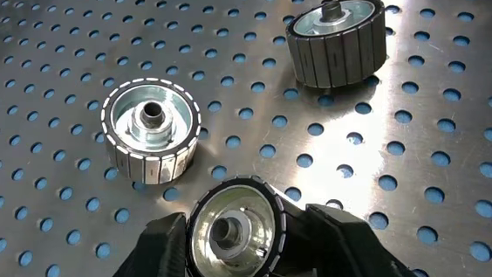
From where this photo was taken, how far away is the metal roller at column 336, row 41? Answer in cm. 12.5
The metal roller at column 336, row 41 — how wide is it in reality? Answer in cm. 3.5
